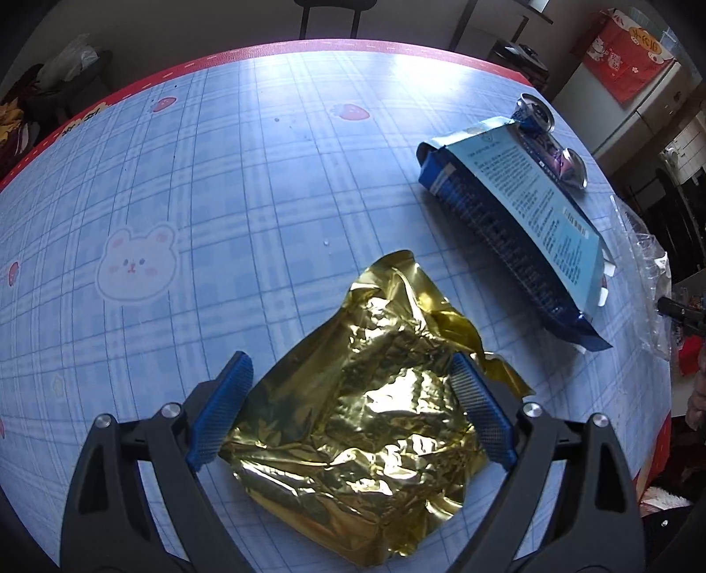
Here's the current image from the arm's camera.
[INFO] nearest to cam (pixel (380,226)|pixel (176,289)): Pixel (176,289).
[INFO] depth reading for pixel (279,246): 5.4 in.
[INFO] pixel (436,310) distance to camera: 4.7 in.
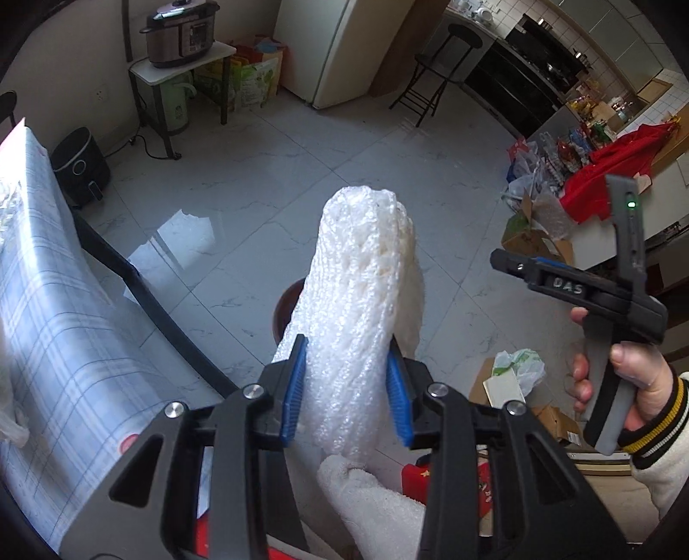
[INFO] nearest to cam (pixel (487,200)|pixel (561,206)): Pixel (561,206).
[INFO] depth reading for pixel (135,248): 30.3 in.
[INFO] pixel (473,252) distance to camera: 49.7 in.
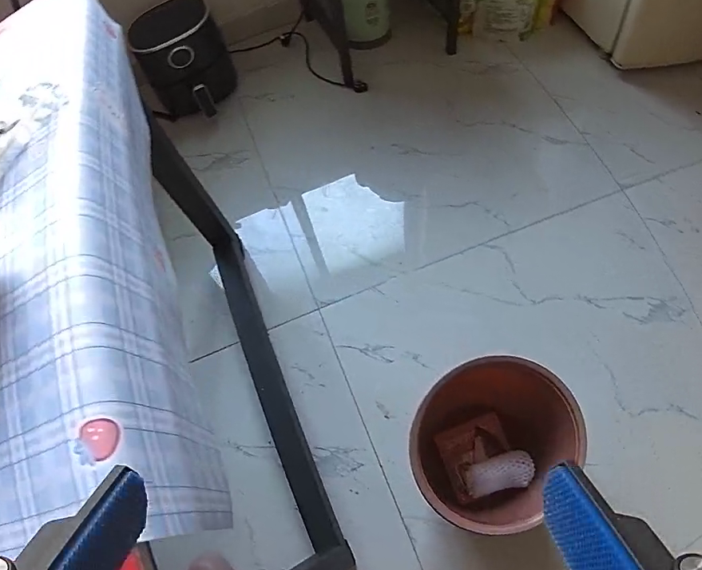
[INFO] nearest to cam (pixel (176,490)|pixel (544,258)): Pixel (176,490).
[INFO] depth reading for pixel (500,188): 43.4 in.
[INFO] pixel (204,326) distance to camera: 41.5 in.
